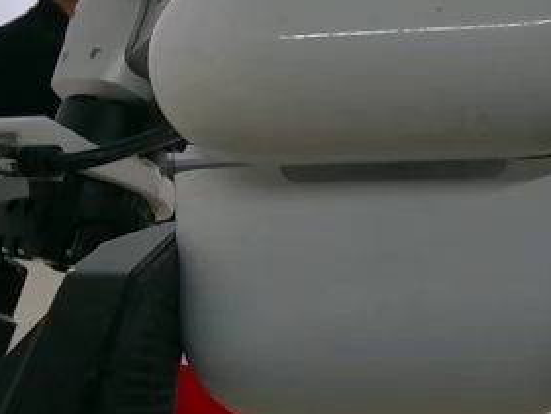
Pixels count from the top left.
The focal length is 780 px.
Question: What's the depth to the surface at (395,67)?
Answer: 7.6 centimeters or so.

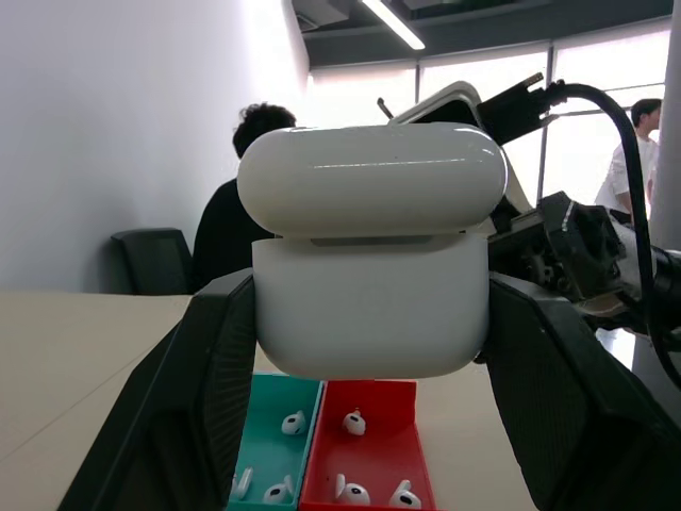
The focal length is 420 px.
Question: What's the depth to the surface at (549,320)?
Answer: 6.9 centimeters or so.

